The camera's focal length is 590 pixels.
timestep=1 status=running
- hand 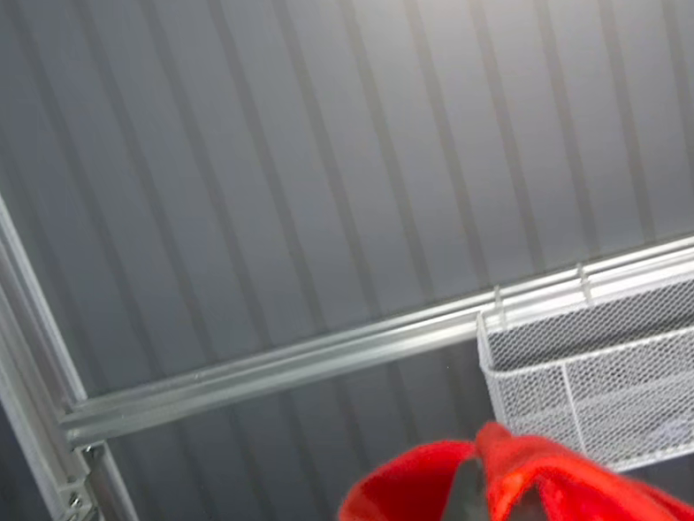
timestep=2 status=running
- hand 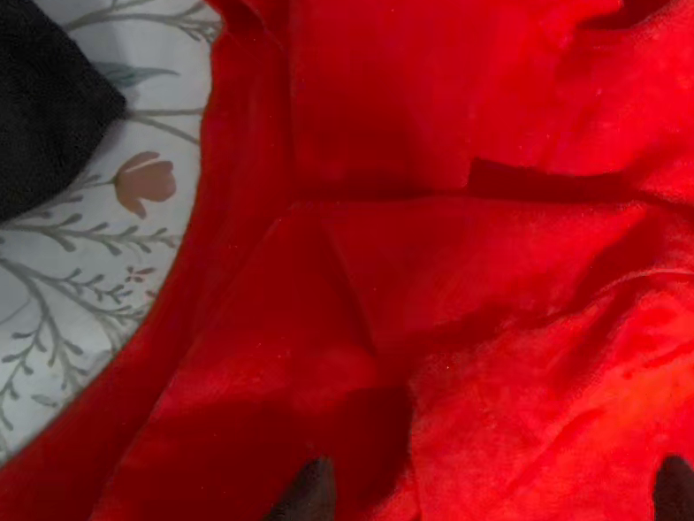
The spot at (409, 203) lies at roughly 15 centimeters from the camera.
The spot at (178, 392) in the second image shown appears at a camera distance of 16 centimeters.
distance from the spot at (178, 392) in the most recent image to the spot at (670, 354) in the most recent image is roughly 13 centimeters
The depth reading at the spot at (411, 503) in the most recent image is 15 centimeters.
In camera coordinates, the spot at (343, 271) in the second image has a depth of 15 centimeters.
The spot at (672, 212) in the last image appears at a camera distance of 16 centimeters.
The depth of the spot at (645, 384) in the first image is 47 centimeters.
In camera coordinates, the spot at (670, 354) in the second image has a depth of 16 centimeters.
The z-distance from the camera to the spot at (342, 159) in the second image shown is 15 centimeters.
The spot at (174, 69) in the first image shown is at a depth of 57 centimeters.
